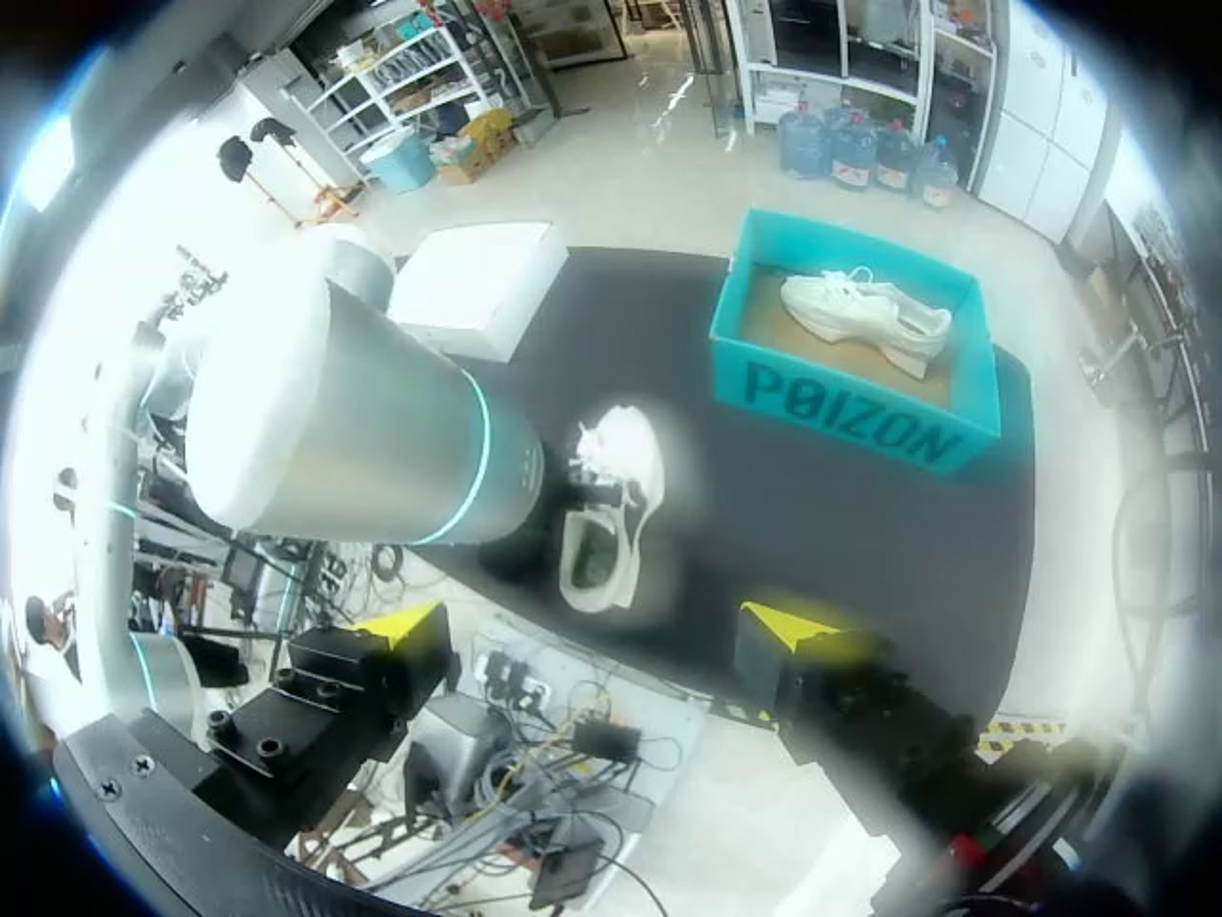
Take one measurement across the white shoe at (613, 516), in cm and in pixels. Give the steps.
Real span ≈ 27.8 cm
Endpoints: (602, 610), (626, 407)
Apparent span = √((626 - 602)² + (610 - 407)²) = 204 px
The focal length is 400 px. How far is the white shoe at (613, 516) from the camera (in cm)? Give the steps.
Depth = focal length · real span / apparent span = 400 · 27.8 / 204 = 54.5 cm
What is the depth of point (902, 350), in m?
0.476
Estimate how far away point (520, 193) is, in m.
2.239
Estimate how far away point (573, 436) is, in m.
0.635
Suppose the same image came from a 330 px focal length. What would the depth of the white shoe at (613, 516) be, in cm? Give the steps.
Depth = focal length · real span / apparent span = 330 · 27.8 / 204 = 45.0 cm
